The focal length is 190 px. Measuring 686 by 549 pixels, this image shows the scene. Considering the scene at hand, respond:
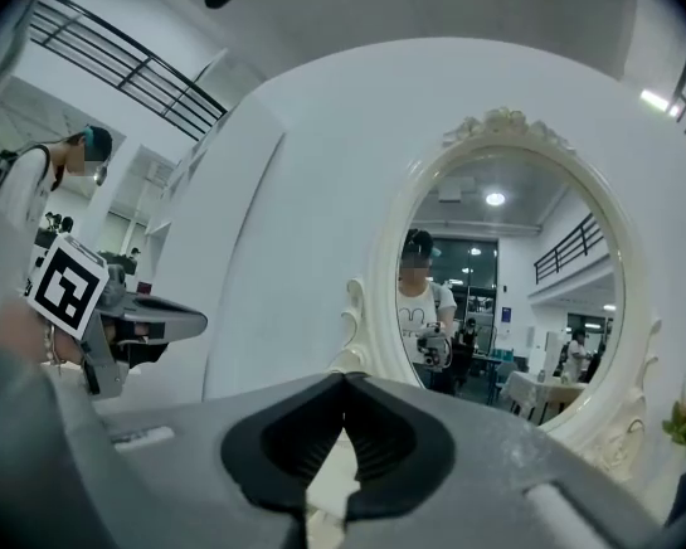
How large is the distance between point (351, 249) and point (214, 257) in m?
0.529

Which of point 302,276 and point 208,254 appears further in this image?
point 208,254

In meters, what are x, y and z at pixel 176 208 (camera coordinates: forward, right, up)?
(0.495, -0.551, 0.221)

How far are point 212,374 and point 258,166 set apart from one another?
2.846ft

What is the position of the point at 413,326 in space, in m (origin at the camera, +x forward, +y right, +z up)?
(0.311, 0.122, -0.091)

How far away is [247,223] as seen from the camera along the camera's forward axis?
2.279 ft

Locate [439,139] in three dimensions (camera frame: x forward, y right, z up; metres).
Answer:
(0.353, 0.221, 0.310)

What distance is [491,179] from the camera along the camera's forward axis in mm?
340

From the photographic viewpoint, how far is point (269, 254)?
22.51 inches

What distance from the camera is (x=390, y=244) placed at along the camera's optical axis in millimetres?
346

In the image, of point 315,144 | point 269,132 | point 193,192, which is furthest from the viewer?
point 269,132

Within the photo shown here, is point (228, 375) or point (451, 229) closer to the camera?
point (451, 229)

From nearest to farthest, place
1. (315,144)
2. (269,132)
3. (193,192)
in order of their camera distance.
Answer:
1. (193,192)
2. (315,144)
3. (269,132)

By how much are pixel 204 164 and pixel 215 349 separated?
0.671 m

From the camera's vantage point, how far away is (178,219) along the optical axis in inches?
19.44

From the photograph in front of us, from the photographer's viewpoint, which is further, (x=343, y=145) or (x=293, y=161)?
(x=293, y=161)

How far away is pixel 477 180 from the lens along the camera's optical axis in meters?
0.350

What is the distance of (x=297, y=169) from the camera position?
2.083 feet

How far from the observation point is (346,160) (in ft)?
1.727

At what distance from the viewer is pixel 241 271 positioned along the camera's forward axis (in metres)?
0.626

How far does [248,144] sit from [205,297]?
648 mm

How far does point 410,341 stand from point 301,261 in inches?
13.23

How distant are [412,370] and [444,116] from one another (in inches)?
25.26
